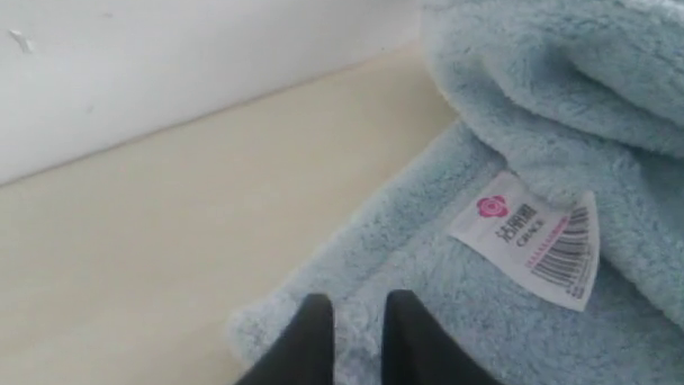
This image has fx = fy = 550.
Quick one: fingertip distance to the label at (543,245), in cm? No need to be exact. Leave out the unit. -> 6
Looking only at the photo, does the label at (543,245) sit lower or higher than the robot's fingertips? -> higher
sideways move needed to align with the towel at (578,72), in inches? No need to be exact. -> right: 2
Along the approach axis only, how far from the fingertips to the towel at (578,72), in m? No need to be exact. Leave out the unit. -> 0.04
